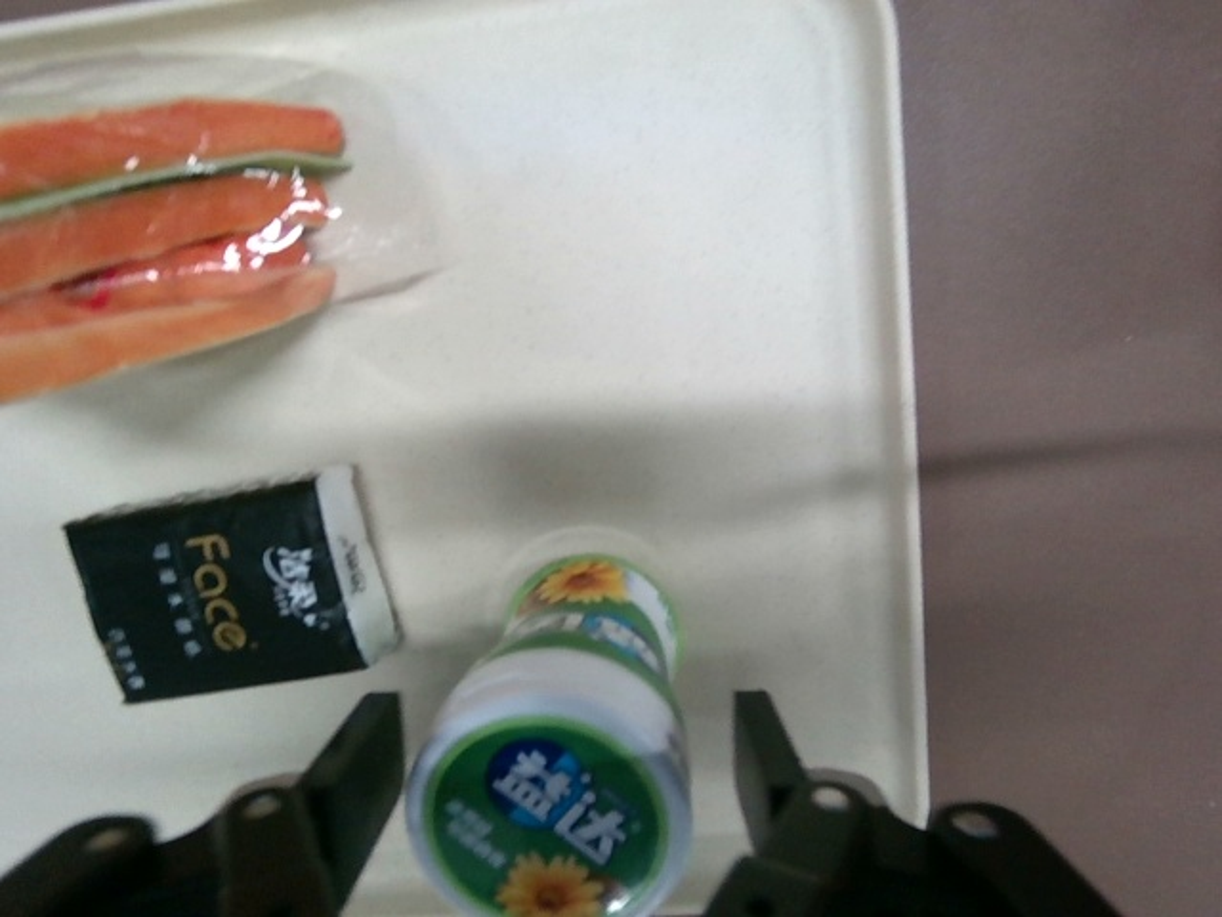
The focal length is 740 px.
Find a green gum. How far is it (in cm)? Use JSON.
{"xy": [556, 767], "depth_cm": 13.0}
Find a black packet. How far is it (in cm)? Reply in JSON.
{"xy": [231, 583], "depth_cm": 18.9}
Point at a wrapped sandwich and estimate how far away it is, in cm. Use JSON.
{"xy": [163, 230], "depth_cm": 14.9}
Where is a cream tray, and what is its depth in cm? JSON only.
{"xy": [669, 287], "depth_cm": 19.5}
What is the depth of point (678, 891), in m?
0.229
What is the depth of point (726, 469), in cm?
20.3
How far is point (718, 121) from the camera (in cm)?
18.6
